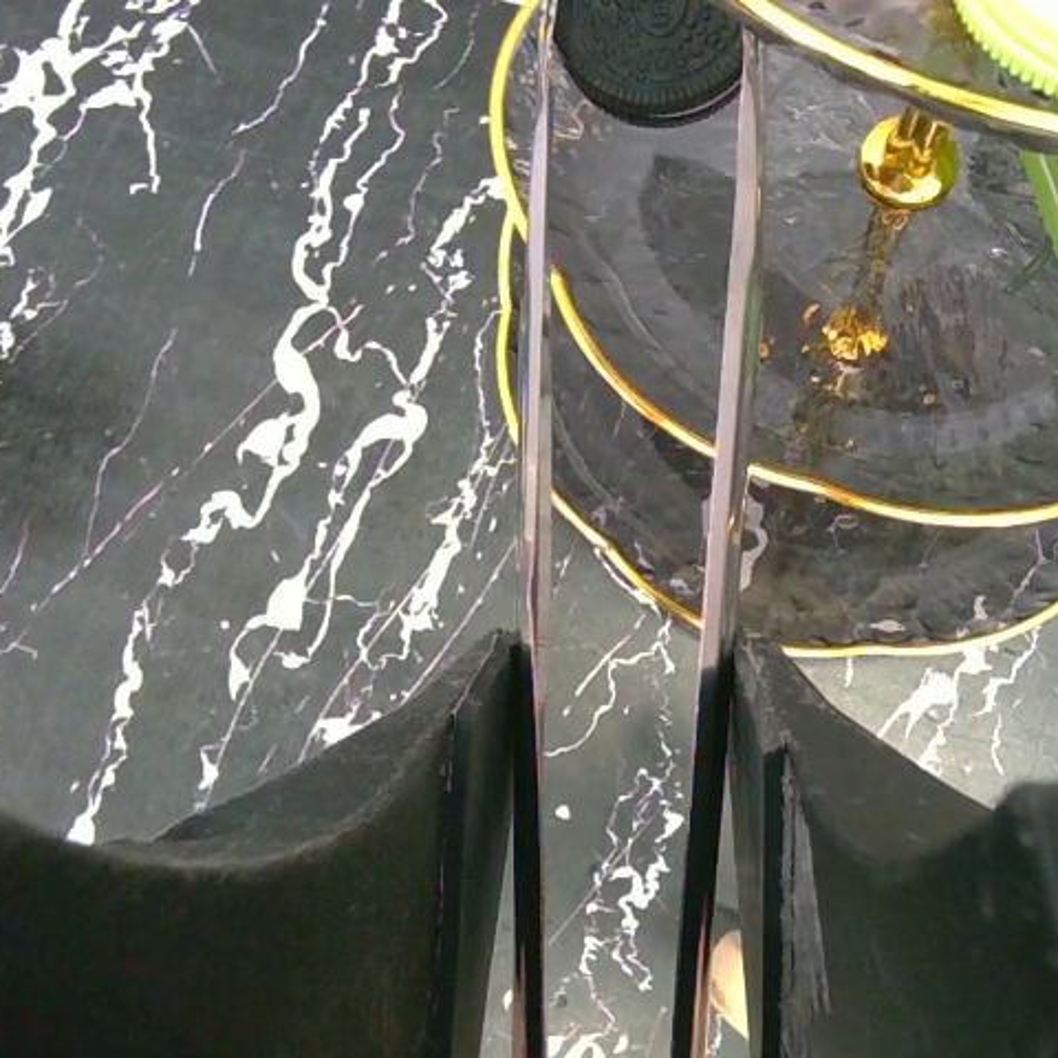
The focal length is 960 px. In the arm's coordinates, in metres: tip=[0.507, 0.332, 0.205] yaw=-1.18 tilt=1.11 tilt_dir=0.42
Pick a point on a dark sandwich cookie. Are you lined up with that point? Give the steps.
Dark sandwich cookie: pixel (646, 49)
Where the gripper would land if it went straight down: (676, 714)
Gap right in the image ≈ 0.006 m, ignoring height (the point only appears left of the landing spot because of the viewpoint)
Gap up in the image ≈ 0.091 m
Image right, in the arm's axes = (cos(yaw), sin(yaw)) = (cos(-1.18), sin(-1.18)) = (0.381, -0.925)
Image up, in the arm's axes = (-sin(yaw), cos(yaw)) = (0.925, 0.381)
Move = gap right * image right + gap up * image up = 0.006 * (0.381, -0.925) + 0.091 * (0.925, 0.381) = (0.086, 0.029) m
Target = tip + move = (0.507, 0.332) + (0.086, 0.029) = (0.593, 0.361) m
Length of the move = sqrt(0.086^2 + 0.029^2) = 0.091 m
Lined up (within 0.02 m)? 0.091 >= 0.02, so no
